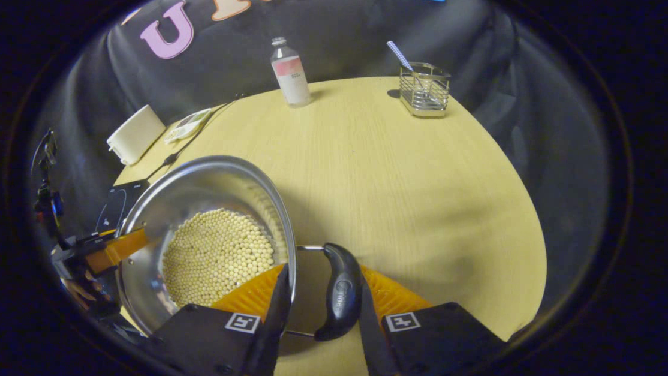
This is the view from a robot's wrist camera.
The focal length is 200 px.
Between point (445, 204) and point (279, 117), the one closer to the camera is point (445, 204).
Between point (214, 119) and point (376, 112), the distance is 0.45 metres.
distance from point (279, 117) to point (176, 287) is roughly 0.40 metres
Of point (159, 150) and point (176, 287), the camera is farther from point (159, 150).
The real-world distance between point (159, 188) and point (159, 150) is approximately 0.40 metres.
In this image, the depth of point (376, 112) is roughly 0.34 metres.
